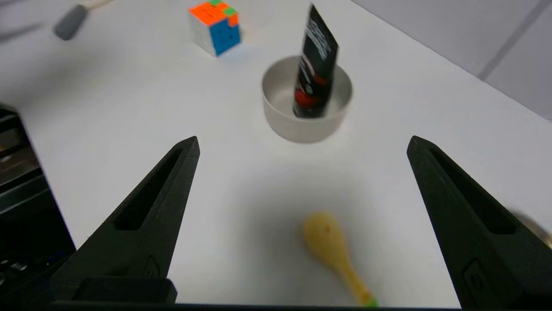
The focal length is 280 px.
Query: Is it the case that the surface at x=152, y=41 lies farther from the camera than the tube at x=316, y=61?
Result: Yes
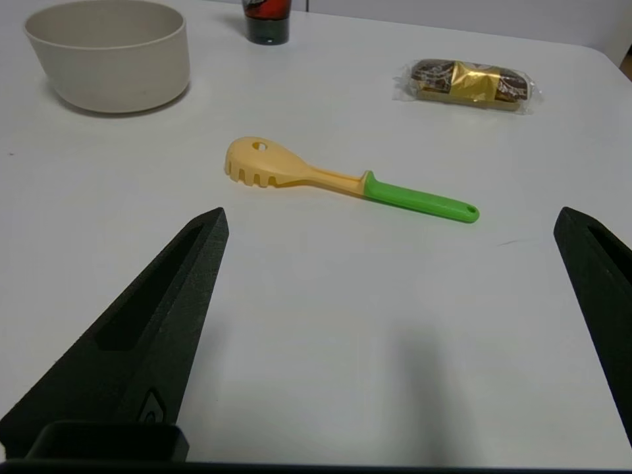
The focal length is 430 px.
Query: Is it the case that the surface at x=282, y=387 lies farther from the camera than the surface at x=419, y=275?
Result: No
